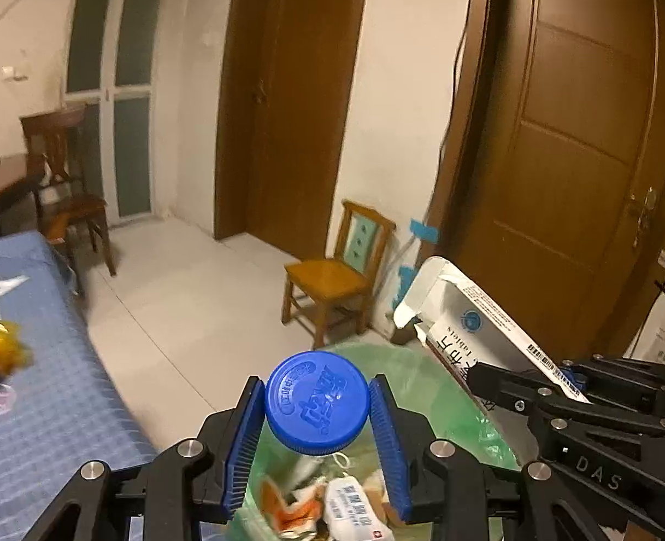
Query: From where the camera sits, does the spot at pixel (428, 497) lie nearer than the spot at pixel (134, 232)?
Result: Yes
Query: What's the depth to the spot at pixel (559, 269)? Reply in plain English.
Result: Its depth is about 108.7 cm.
Query: How far back from the lens is the spot at pixel (70, 325)? Reply in plain English.
Result: That's 26.8 cm.
Query: Report the point-to-point distance between the spot at pixel (207, 207) and the spot at pixel (131, 162). Reply in plain English.
Result: That's roughly 67.4 cm.
Query: From where this photo was taken, how far away is the spot at pixel (131, 162)? Reply in plain English.
Result: Somewhere near 192.1 cm.
